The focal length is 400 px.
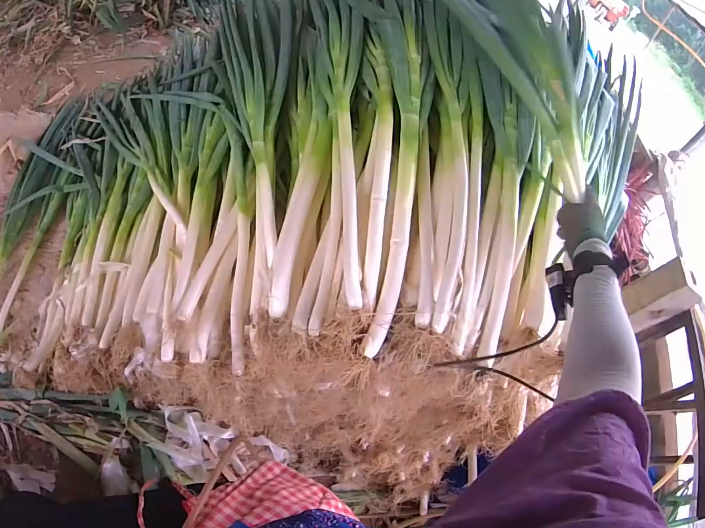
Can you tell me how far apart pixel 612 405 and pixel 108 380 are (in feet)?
2.661

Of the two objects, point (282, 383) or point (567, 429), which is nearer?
point (567, 429)

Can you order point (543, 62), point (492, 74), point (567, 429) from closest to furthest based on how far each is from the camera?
point (567, 429), point (543, 62), point (492, 74)

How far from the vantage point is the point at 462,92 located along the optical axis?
25.16 inches

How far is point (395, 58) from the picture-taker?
0.602 m

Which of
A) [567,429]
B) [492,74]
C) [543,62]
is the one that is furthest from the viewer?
[492,74]

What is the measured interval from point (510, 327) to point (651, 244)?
1.086 m

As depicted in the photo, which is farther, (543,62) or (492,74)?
(492,74)

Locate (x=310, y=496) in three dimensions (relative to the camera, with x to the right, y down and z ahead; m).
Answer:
(-0.044, 0.292, 0.447)

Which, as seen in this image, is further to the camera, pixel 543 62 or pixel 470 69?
pixel 470 69

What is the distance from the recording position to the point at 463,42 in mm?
666

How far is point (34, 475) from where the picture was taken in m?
0.588

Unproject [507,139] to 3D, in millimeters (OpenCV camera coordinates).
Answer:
(266, -214, 627)

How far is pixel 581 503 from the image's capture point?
17.1 cm

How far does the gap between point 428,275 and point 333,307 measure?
14.2 cm

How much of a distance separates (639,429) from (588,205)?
1.245 ft

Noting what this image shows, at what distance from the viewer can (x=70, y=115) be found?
102.6cm

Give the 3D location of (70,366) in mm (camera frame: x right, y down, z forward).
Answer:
(-566, 196, 652)

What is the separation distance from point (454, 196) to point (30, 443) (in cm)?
100.1

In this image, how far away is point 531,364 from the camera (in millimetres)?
571

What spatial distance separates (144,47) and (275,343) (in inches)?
57.56

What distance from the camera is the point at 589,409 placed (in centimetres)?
25.7

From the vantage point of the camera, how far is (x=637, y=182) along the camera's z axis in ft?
3.819
